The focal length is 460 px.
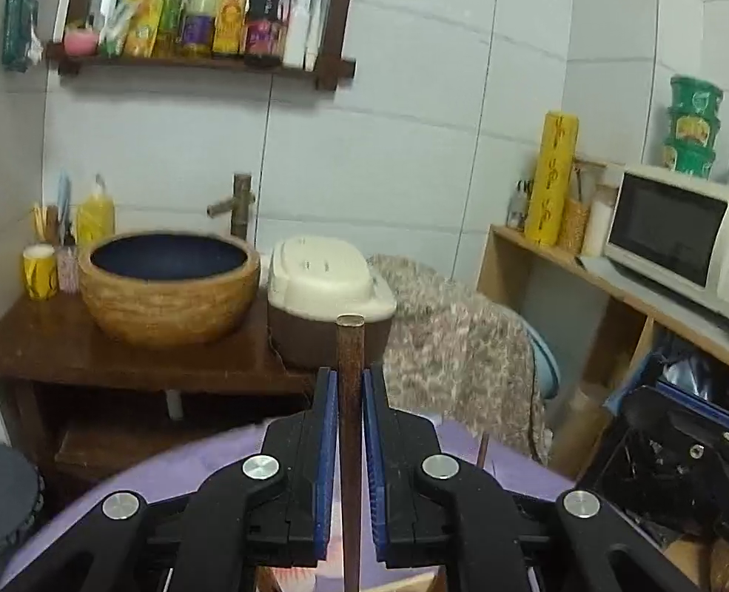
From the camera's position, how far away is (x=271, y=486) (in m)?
0.077

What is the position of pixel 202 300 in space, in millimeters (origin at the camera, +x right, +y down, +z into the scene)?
(-281, 11, 757)

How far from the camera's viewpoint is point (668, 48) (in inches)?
34.64

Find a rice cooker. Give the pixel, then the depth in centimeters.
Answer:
[326, 301], 74.1 centimeters

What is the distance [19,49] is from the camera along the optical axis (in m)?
0.590

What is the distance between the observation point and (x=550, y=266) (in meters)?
1.349

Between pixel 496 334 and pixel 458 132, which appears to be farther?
pixel 458 132

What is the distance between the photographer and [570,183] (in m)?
1.144

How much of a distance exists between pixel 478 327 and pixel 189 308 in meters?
0.546

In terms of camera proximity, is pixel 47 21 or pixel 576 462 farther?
pixel 576 462

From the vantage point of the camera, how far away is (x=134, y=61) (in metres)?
0.828

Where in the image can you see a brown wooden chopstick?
(350, 508)

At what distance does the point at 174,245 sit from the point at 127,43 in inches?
19.45

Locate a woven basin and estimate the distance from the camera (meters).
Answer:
[171, 294], 0.719 meters

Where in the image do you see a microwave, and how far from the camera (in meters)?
(690, 242), 0.768 meters

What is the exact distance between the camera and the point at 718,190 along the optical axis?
2.267ft

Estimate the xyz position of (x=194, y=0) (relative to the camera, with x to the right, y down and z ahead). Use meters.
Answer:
(-0.388, -0.670, 0.825)

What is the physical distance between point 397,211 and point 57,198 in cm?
92.4

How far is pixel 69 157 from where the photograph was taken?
934 millimetres

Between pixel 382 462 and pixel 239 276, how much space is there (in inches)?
30.06

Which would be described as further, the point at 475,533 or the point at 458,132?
the point at 458,132
